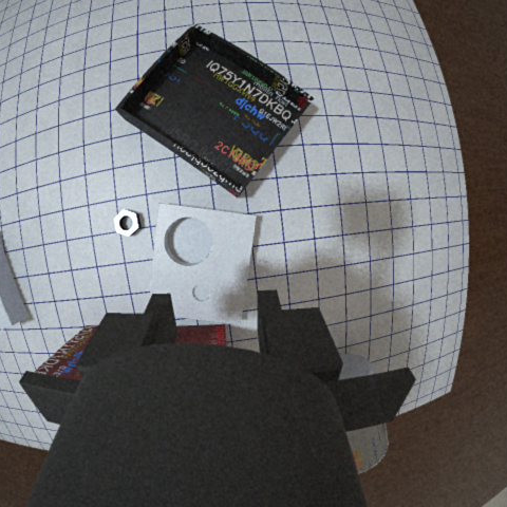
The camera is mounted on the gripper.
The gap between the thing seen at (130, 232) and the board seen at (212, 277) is 1.6 centimeters.
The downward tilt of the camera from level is 80°.
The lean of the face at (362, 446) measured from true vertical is 88°.
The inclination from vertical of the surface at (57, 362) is 0°.
